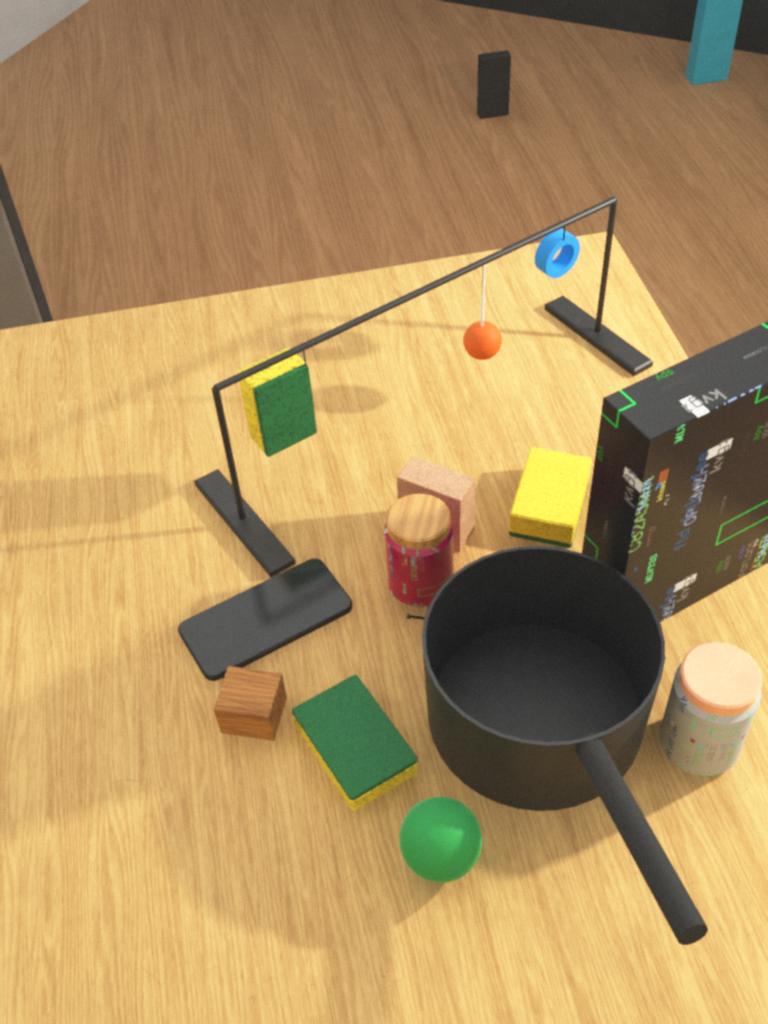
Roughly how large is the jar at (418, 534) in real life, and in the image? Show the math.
True size ≈ 11.3 cm
Endpoints: (418, 494), (418, 606)
Size in the image = 606 - 494 = 112 px
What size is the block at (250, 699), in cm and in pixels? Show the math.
True size ≈ 6.0 cm
Endpoints: (245, 736), (255, 670)
Size in the image = √((255 - 245)² + (736 - 670)²) = 67 px
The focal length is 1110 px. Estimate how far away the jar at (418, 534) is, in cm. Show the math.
Depth = focal length · true size / size in the image = 1110 · 11.3 / 112 = 112.0 cm
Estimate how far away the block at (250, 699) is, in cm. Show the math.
Depth = focal length · true size / size in the image = 1110 · 6.0 / 67 = 99.4 cm
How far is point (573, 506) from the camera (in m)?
1.122
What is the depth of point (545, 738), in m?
0.982
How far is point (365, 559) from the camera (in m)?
1.133
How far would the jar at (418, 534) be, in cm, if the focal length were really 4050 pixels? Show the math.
Depth = focal length · true size / size in the image = 4050 · 11.3 / 112 = 408.6 cm
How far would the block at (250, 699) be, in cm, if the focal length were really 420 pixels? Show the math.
Depth = focal length · true size / size in the image = 420 · 6.0 / 67 = 37.6 cm
